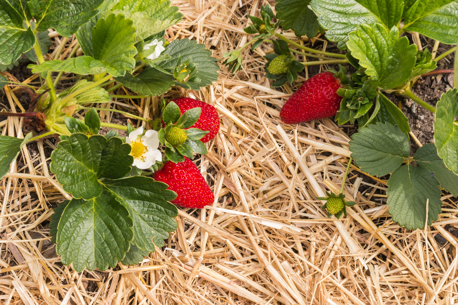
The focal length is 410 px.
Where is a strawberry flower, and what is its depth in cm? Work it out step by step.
Pixel: (144, 147)
Endpoints: (139, 127), (149, 167)
Size in the image = √((149 − 139)² + (167 − 127)²) = 41 px
True size ≈ 2.5 cm
Distance from the camera = focal length × true size / size in the image = 410 × 2.5 / 41 = 25.0 cm
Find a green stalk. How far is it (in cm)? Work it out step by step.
Pixel: (118, 112)
Endpoints: (80, 106), (152, 121)
Size in the image = √((152 − 80)² + (121 − 106)²) = 74 px
True size ≈ 4.9 cm
Distance from the camera = focal length × true size / size in the image = 410 × 4.9 / 74 = 27.1 cm
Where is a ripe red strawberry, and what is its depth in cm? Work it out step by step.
Pixel: (312, 100)
Endpoints: (281, 121), (340, 81)
Size in the image = √((340 − 281)² + (121 − 81)²) = 71 px
True size ≈ 4.9 cm
Distance from the camera = focal length × true size / size in the image = 410 × 4.9 / 71 = 28.3 cm
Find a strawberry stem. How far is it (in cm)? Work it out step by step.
Pixel: (309, 48)
Endpoints: (275, 35), (346, 57)
Size in the image = √((346 − 275)² + (57 − 35)²) = 74 px
True size ≈ 5.4 cm
Distance from the camera = focal length × true size / size in the image = 410 × 5.4 / 74 = 29.9 cm
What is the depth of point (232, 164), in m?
0.29
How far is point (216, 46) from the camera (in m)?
0.32
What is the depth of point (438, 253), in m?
0.29
